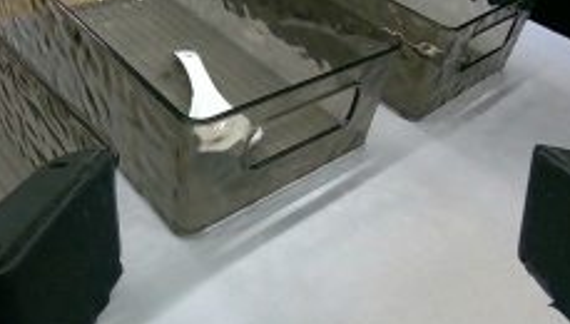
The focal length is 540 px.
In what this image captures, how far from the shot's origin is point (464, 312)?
0.271 meters

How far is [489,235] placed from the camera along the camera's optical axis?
316 mm

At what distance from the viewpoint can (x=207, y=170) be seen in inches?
9.94

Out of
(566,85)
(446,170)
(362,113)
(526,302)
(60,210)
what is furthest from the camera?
(566,85)

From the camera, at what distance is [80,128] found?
21.9cm

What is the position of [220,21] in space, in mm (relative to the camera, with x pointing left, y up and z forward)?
(52, 115, 434)

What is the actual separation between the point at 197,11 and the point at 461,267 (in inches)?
11.64

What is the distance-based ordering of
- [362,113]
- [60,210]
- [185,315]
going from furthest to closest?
[362,113] > [185,315] > [60,210]

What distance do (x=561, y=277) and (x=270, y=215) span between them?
217 mm

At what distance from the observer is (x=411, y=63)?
36.9cm

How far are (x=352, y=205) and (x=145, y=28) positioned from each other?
227 mm

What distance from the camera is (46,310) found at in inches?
2.78

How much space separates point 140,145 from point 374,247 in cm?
13.4

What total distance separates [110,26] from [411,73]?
0.233 m

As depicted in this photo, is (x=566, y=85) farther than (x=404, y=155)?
Yes

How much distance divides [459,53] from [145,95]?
226 mm

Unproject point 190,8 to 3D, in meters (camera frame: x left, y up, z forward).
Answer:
(0.081, 0.132, 0.458)

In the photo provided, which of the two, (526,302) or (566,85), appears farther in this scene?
(566,85)

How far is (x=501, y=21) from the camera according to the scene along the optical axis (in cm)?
39.9

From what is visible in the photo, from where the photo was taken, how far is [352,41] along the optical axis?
34.1cm

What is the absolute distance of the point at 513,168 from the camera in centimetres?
36.8

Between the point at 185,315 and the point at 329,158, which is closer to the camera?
the point at 185,315

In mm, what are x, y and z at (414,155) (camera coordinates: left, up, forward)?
(-86, 5, 361)
